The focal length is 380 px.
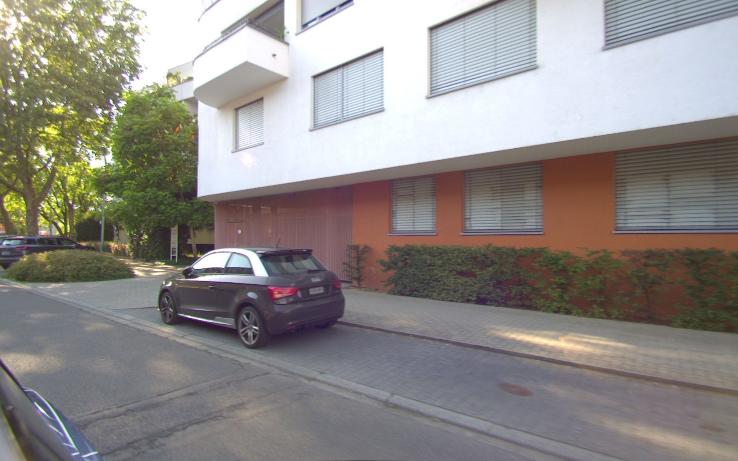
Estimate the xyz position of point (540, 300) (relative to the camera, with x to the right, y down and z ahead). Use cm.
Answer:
(375, 146, 813)

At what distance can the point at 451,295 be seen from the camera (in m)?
8.83

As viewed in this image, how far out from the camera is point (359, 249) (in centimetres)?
1144

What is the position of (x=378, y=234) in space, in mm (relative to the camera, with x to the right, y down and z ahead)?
(455, 150, 11222)

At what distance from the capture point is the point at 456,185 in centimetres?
966

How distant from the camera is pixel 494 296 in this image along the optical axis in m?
8.29

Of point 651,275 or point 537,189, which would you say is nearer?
point 651,275

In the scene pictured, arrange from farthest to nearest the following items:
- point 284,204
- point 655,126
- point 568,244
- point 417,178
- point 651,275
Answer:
1. point 284,204
2. point 417,178
3. point 568,244
4. point 651,275
5. point 655,126

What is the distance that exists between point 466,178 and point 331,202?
473cm

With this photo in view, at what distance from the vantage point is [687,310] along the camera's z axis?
6344 millimetres

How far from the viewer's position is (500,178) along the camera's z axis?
9.06 meters

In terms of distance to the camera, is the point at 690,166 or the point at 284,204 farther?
the point at 284,204

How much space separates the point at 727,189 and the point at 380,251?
746 cm

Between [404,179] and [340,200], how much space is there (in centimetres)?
247

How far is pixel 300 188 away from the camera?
12.6 metres

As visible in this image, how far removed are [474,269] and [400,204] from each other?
3154 mm

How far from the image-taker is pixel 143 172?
19087 mm

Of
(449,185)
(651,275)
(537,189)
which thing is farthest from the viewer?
(449,185)

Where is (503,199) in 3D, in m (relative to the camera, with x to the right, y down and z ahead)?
(3.29, -0.69, 9.02)

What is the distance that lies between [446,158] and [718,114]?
14.0ft

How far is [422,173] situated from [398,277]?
2.77 metres

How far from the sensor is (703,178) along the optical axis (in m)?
6.72

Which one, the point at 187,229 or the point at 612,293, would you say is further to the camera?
the point at 187,229
